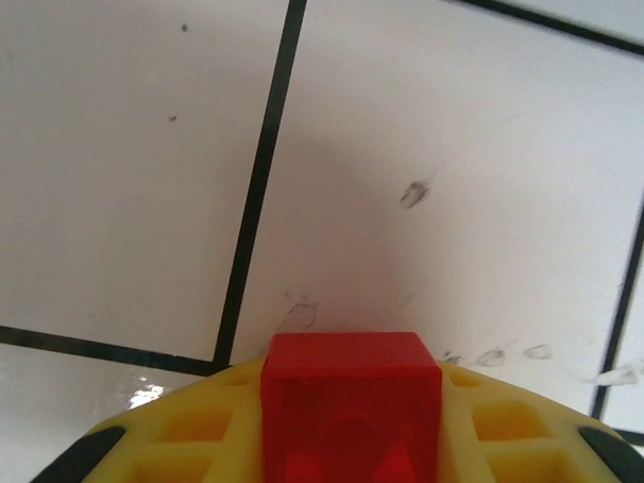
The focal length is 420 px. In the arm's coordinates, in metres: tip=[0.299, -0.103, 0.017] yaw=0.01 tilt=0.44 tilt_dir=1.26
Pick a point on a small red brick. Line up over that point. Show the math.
Small red brick: at (352, 398)
Going straight down, the gripper lands at: (344, 383)
Offset right in the picture ~ -0.002 m
Offset up in the picture ~ 0.006 m (measured in the arm's xy plane; from this camera angle, the point appears below the landing spot)
Picture right, in the arm's axes = (cos(yaw), sin(yaw)) = (cos(0.01), sin(0.01)) = (1.000, 0.010)
Picture up, in the arm's axes = (-sin(yaw), cos(yaw)) = (-0.010, 1.000)
Move = offset right * picture right + offset up * picture up = -0.002 * (1.000, 0.010) + 0.006 * (-0.010, 1.000) = (-0.002, 0.006) m
Goal = tip + move = (0.299, -0.103) + (-0.002, 0.006) = (0.297, -0.097) m
Length of the move = sqrt((-0.002)**2 + 0.006**2) = 0.006 m
Lined up already (within 0.02 m)? 0.006 < 0.02, so yes
